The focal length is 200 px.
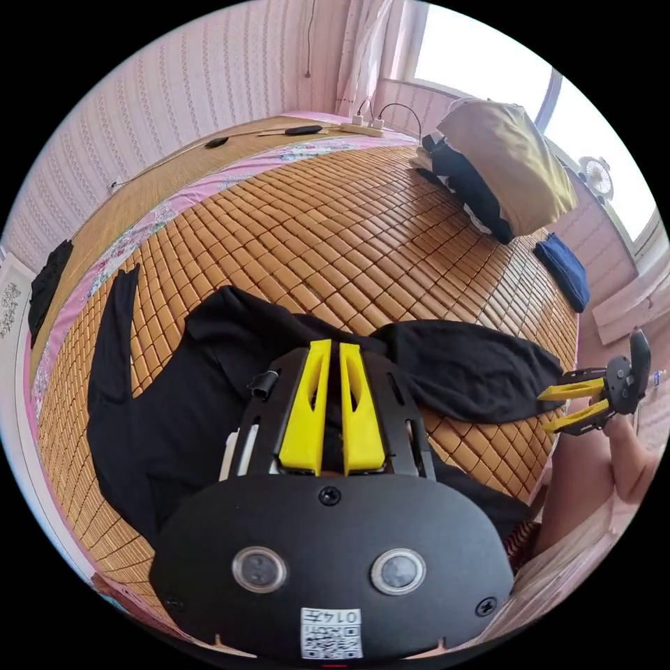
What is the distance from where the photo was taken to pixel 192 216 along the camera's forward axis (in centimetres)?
37.0

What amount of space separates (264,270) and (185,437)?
0.292 meters

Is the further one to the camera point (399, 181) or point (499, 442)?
point (399, 181)

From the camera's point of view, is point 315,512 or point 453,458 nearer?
point 315,512

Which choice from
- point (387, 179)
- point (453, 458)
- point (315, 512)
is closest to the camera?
point (315, 512)

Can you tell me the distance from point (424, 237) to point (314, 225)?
23.8 cm

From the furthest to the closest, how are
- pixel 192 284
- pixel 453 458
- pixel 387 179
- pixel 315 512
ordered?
1. pixel 387 179
2. pixel 192 284
3. pixel 453 458
4. pixel 315 512

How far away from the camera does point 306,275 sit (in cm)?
31.0

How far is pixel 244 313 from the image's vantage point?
26.2 centimetres

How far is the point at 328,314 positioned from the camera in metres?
0.286

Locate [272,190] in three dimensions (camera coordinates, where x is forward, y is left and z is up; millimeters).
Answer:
(411, 170, 396)

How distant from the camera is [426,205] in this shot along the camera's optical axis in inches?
16.80

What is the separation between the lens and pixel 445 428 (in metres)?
0.234

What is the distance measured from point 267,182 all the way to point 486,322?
0.641 metres

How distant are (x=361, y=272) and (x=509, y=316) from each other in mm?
325

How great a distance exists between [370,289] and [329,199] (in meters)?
0.277

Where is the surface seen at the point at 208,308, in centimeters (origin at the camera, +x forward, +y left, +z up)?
(26.1, 19.8, 5.0)

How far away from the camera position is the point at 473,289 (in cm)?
32.9

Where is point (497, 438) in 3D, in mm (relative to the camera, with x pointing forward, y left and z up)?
(228, -257, -157)

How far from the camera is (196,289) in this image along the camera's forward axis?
294 mm

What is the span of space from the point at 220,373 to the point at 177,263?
0.919 ft

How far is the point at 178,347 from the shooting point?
9.94 inches

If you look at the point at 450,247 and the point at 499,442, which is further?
the point at 450,247
